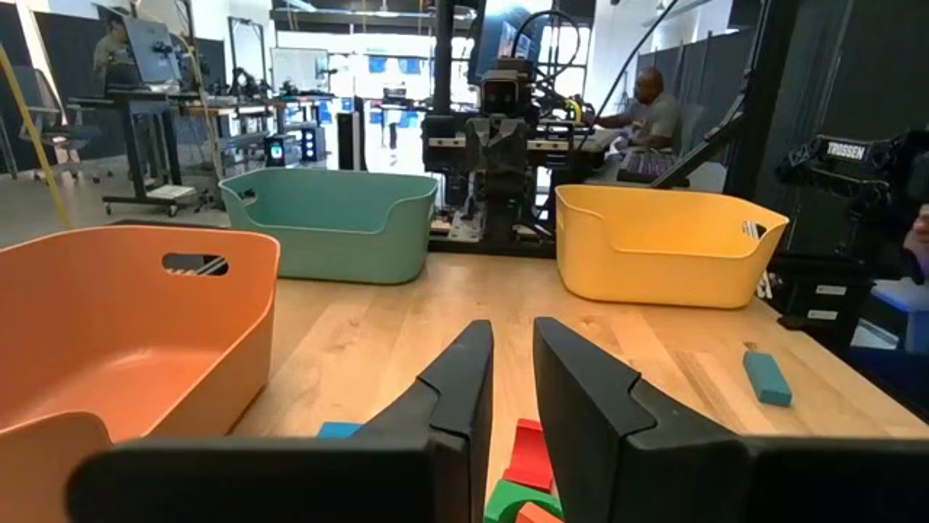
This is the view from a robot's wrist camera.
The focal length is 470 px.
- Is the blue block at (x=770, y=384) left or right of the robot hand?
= right
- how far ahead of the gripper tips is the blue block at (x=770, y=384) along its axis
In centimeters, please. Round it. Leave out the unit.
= 26
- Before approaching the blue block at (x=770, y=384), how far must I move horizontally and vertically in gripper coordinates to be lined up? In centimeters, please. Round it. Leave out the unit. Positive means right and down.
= 26, 18
